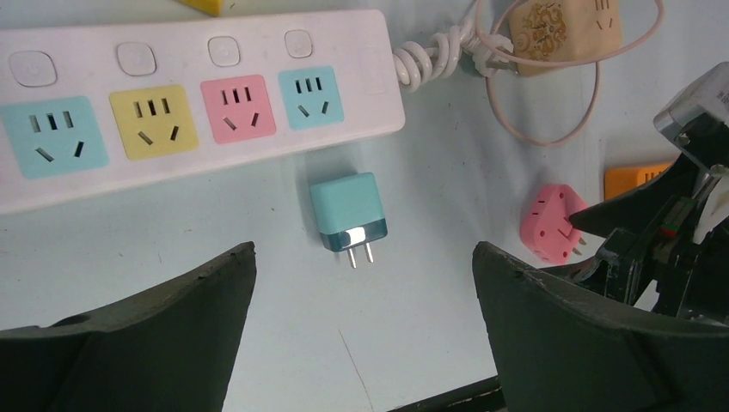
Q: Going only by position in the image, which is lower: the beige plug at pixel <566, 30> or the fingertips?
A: In the image, the fingertips appear lower than the beige plug at pixel <566, 30>.
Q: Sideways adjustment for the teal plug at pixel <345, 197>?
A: The TCP must translate sideways to align with the teal plug at pixel <345, 197>, by 1.2 cm left.
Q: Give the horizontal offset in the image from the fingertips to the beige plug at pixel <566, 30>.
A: The lateral move that lines the hand up with the beige plug at pixel <566, 30> is 14.7 cm right.
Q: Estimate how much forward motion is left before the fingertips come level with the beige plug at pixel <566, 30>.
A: The gripper's remaining advance to be level with the beige plug at pixel <566, 30> is 18.9 cm.
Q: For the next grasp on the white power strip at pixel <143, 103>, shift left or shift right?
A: Compared with the jaws, the white power strip at pixel <143, 103> is off to the left.
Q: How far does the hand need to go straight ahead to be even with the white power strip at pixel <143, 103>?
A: Along where the gripper points, the separation between its tips and the white power strip at pixel <143, 103> is 7.6 cm.
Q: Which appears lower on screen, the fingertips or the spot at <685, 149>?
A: In the image, the fingertips appear lower than the spot at <685, 149>.
